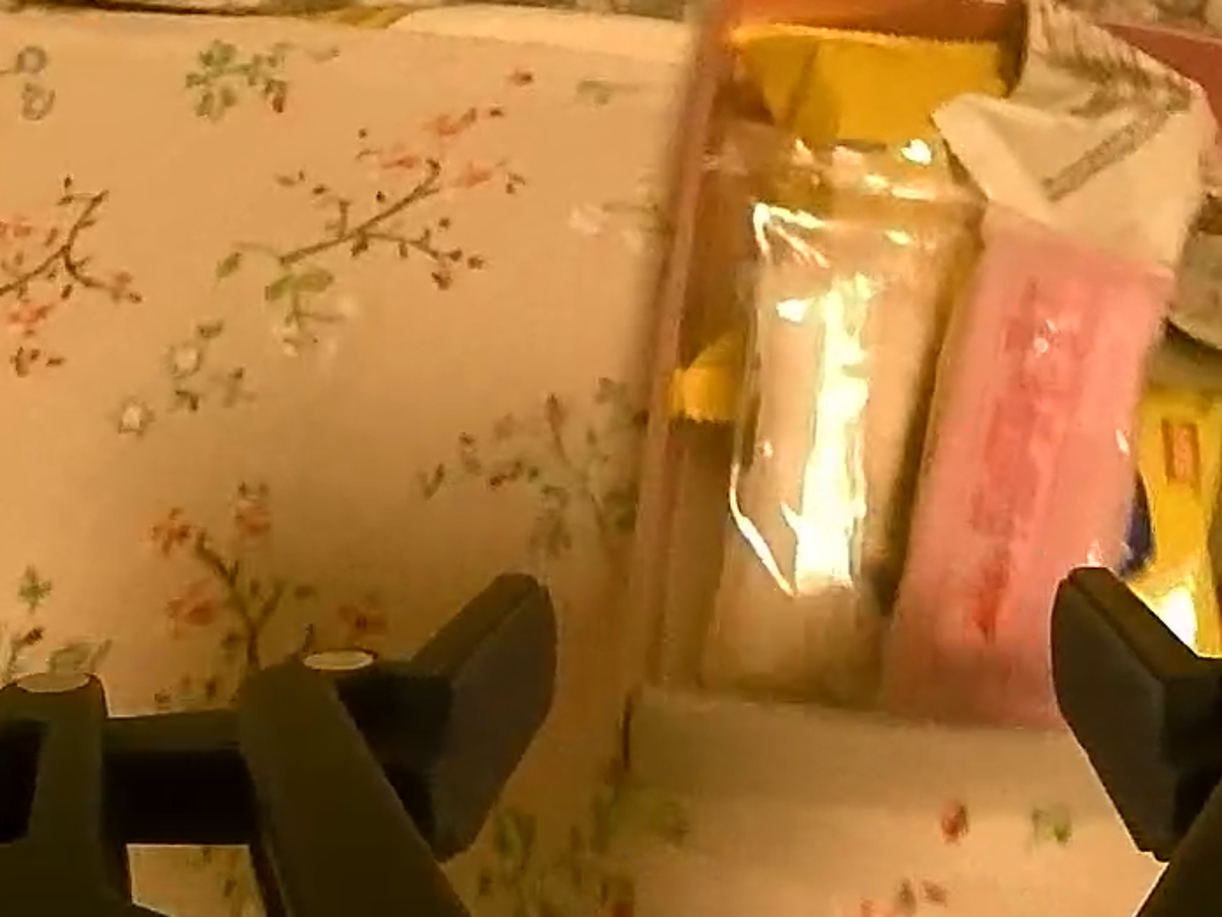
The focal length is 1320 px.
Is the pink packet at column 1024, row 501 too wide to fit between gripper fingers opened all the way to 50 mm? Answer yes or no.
no

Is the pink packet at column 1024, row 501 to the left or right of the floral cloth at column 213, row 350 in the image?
right

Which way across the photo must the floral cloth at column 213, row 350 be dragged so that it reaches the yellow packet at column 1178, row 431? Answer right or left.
right

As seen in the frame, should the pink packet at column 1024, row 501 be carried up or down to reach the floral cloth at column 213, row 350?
up

